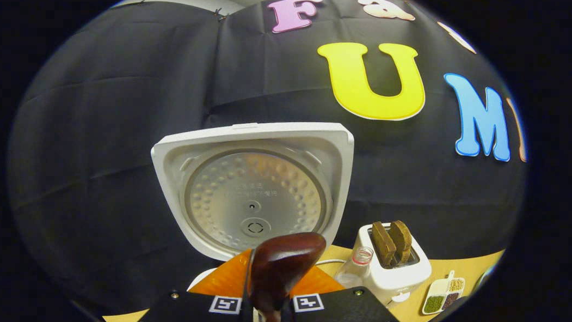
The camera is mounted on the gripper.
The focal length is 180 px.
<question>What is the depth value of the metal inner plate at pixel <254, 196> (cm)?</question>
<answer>19.8cm</answer>
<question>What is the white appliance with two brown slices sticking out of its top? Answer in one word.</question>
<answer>Toaster</answer>
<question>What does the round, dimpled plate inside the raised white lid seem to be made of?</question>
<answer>It seems to be made of shiny metal.</answer>
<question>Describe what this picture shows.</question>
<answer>A gripper with orange fingers and a glossy dark brown object between them is in front of an open white lid, with a toaster holding brown slices on a pale table and colorful letters on a black cloth behind.</answer>
